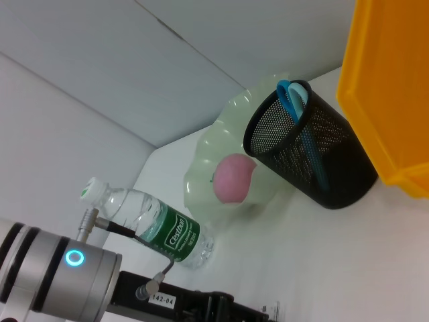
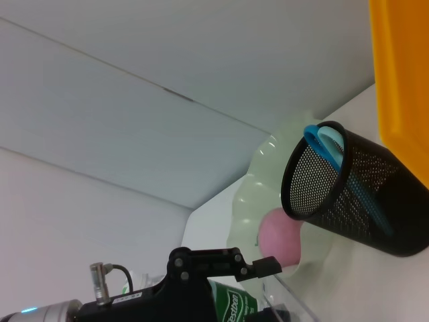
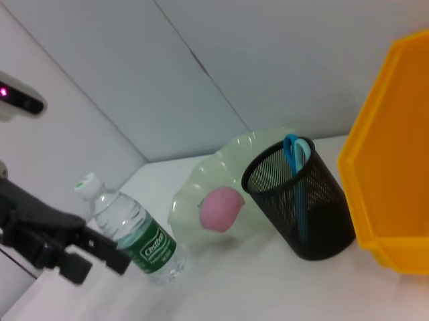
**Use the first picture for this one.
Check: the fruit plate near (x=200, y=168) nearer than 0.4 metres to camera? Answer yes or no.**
no

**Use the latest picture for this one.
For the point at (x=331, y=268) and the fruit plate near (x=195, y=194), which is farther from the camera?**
the fruit plate near (x=195, y=194)

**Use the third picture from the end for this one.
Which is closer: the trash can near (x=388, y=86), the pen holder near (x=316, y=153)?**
the trash can

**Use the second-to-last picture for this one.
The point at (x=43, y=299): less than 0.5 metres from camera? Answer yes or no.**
no

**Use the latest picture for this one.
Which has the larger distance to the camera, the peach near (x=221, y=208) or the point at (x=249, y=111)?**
the point at (x=249, y=111)

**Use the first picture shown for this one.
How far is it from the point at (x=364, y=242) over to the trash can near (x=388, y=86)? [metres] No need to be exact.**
0.13 metres

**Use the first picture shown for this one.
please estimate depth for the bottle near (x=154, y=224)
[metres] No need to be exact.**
0.49 metres

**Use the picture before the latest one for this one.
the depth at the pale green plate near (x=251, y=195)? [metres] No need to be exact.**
0.56 metres

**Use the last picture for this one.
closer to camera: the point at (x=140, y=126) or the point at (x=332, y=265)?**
the point at (x=332, y=265)

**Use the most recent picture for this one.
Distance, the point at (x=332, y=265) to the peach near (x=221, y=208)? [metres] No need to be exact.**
0.16 metres

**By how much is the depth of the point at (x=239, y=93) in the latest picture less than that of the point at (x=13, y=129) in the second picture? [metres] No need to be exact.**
0.12 metres

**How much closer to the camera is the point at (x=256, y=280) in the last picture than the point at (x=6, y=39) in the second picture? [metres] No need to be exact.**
0.10 metres

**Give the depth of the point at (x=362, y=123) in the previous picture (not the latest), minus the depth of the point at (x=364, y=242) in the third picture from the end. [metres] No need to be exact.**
0.11 metres

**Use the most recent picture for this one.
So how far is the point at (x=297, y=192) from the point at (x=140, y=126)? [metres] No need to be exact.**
0.60 metres

